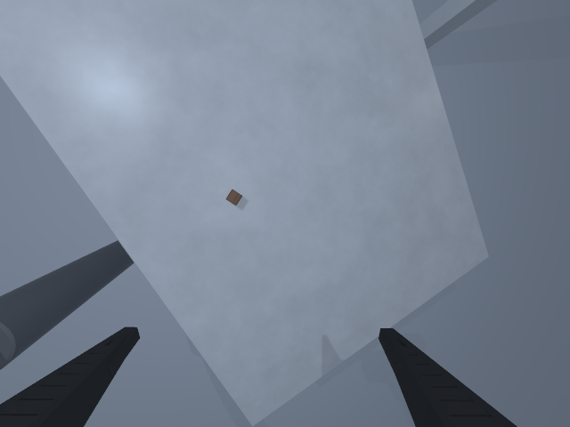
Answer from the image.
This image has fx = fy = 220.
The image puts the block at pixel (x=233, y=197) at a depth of 13.9 inches.
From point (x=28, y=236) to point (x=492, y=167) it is 111.2 inches.
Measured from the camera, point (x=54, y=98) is 11.8 inches away.
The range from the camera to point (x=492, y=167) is 65.1 inches.
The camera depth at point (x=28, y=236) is 40.0 inches.
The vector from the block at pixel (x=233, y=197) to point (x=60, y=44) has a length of 11.8 inches.
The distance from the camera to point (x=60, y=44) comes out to 11.6 inches.
